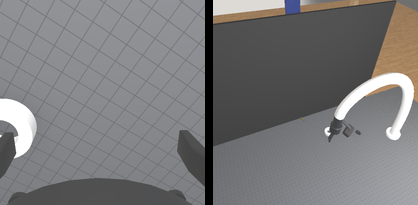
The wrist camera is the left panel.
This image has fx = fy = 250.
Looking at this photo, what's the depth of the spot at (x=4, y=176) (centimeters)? 29 cm
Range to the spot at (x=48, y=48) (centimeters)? 22 cm
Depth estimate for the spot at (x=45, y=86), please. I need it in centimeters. 24 cm
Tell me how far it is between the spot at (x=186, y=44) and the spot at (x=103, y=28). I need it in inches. 3 in
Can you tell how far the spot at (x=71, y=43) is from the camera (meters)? 0.22 m
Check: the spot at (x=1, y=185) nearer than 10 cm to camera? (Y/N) N
